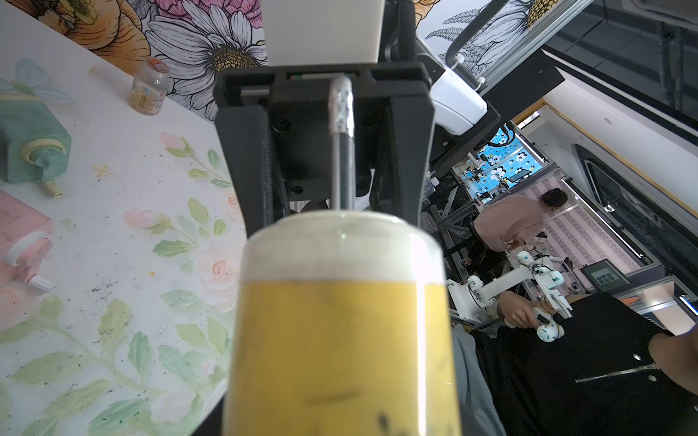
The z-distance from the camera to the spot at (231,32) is 0.531 metres.
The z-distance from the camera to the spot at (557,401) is 0.729 metres.
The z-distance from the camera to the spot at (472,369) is 0.873 metres.
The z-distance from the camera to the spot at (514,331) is 0.917 metres.
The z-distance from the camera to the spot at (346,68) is 0.113 metres.
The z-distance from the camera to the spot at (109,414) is 0.260 metres.
